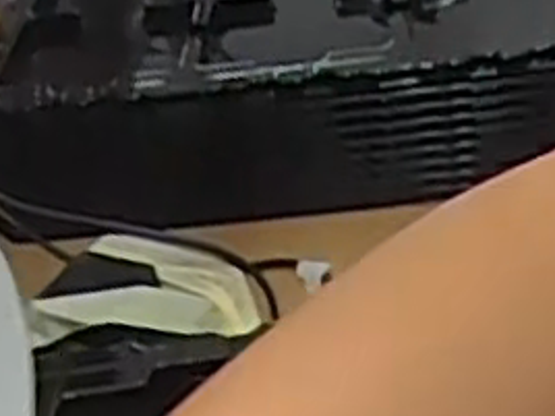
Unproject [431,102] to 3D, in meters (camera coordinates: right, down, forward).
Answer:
(0.073, -0.050, 0.619)

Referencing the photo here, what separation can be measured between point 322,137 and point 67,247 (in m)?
0.135

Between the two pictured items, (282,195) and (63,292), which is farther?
(282,195)

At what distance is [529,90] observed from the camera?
2.021 ft

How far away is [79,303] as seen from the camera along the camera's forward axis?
0.535 meters

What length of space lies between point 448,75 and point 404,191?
76mm

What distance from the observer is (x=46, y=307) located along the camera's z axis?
0.537 m

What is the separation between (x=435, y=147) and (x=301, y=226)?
0.255ft

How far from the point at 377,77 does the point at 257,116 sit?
0.066 meters

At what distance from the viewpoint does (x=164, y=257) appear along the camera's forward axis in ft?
1.835

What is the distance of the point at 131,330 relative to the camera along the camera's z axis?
0.526 metres

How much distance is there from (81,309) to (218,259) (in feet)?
0.205

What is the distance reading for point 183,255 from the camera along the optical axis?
21.98 inches

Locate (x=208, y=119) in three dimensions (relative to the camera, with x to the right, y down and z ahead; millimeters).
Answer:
(-34, -44, 648)

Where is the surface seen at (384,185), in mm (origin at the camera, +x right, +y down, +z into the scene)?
(54, -12, 660)

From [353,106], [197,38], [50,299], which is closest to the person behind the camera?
[50,299]

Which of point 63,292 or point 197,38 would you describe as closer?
point 63,292

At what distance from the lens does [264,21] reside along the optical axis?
29.30 inches

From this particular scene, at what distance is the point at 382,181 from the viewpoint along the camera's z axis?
65.9cm

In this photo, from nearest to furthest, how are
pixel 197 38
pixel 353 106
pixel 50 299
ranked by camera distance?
pixel 50 299
pixel 353 106
pixel 197 38

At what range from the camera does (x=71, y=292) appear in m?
0.543

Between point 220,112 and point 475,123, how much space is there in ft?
0.410

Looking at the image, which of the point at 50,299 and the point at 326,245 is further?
the point at 326,245
